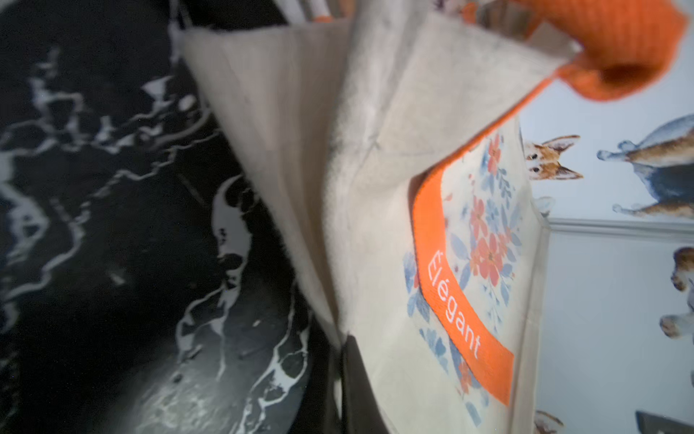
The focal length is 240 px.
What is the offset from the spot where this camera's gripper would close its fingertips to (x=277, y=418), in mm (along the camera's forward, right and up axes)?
(26, -31, -47)

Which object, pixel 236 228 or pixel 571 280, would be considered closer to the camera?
pixel 236 228

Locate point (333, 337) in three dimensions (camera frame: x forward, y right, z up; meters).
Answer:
(0.092, -0.002, -0.045)

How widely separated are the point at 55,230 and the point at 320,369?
86mm

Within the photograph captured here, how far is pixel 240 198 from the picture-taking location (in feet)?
0.348

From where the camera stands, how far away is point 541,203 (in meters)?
0.731

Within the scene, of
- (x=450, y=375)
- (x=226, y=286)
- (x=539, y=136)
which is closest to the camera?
(x=226, y=286)

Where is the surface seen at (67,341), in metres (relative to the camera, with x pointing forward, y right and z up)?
(0.071, -0.080, -0.036)

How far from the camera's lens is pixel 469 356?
8.41 inches

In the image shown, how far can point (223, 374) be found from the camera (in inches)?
4.06

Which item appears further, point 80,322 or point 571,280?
point 571,280

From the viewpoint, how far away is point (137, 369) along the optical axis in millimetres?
83

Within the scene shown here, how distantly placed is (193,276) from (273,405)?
75 mm

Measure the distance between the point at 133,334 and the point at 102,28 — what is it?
0.092 m

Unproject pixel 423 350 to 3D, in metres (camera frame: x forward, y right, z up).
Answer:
(0.173, 0.060, -0.093)

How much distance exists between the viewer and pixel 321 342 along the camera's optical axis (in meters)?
0.141

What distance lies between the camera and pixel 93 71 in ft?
0.240

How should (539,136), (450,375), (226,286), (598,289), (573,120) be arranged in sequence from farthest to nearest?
(598,289) → (539,136) → (573,120) → (450,375) → (226,286)

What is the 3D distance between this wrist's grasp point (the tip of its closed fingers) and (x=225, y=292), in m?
0.052

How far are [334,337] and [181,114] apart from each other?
10.0 centimetres

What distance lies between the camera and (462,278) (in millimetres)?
212

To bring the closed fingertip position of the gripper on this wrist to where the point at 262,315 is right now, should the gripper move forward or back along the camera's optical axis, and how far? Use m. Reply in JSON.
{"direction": "forward", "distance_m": 0.019}

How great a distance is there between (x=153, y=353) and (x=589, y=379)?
0.863 metres

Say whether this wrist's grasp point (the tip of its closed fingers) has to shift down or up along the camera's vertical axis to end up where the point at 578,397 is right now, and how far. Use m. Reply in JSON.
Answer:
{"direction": "down", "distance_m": 0.348}

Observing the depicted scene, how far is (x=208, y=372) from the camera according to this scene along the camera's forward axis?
0.324 ft

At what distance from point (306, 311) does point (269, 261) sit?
0.121 ft
